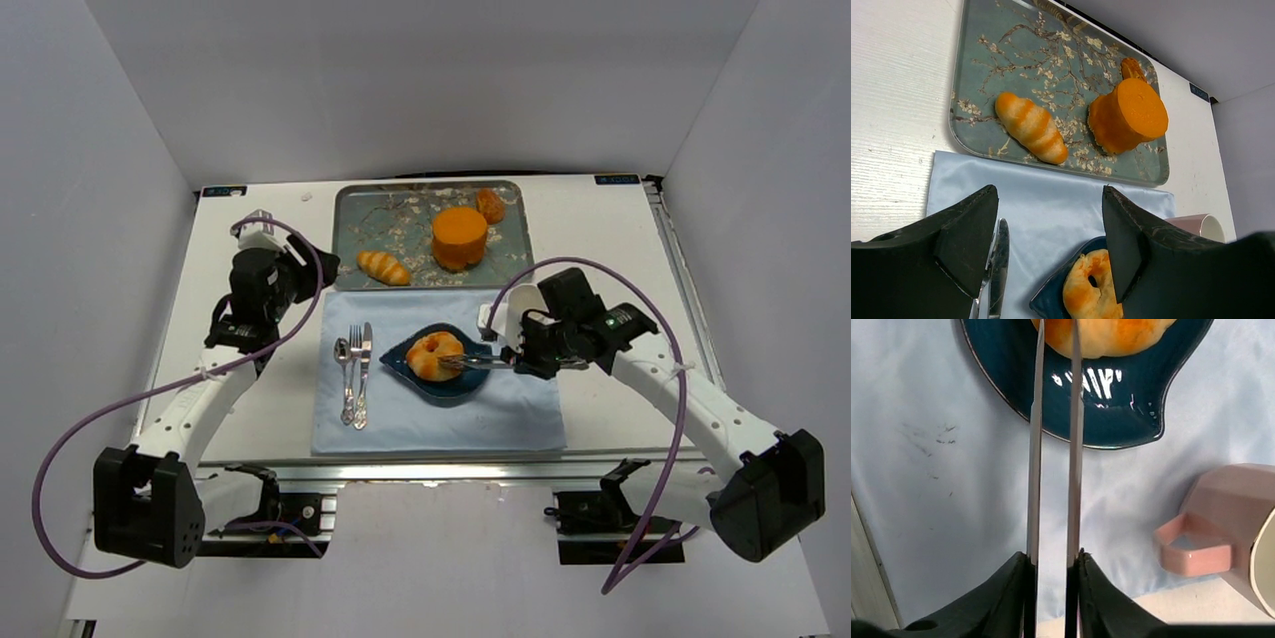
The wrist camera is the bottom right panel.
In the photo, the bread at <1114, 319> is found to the right of the gripper.
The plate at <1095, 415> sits 11.9 centimeters from the gripper's fingertips.
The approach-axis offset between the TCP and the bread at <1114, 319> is 11.8 centimeters.
